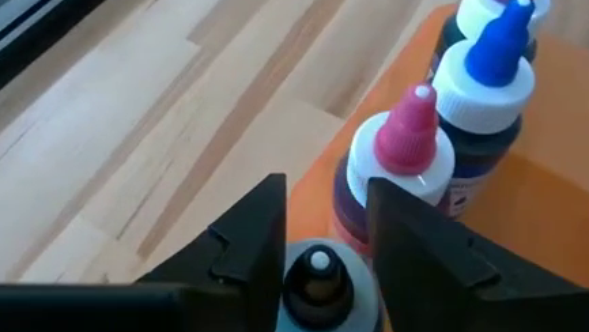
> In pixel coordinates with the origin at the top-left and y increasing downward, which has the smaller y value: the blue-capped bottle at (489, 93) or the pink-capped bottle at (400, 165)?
the blue-capped bottle
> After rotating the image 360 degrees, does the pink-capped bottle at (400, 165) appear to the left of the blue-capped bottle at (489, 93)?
yes
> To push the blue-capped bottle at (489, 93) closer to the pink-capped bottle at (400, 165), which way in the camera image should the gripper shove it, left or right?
left
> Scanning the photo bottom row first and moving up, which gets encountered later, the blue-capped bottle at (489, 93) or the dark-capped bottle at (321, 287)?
the blue-capped bottle
